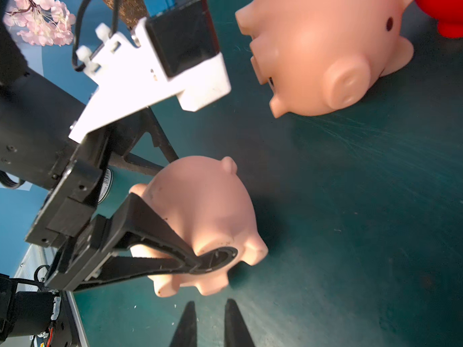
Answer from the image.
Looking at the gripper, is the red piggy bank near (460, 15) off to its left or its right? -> Right!
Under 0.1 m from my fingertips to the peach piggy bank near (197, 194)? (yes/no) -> yes
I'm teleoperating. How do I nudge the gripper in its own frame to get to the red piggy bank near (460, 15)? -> Right by 0.176 m, then up by 0.118 m, then forward by 0.128 m
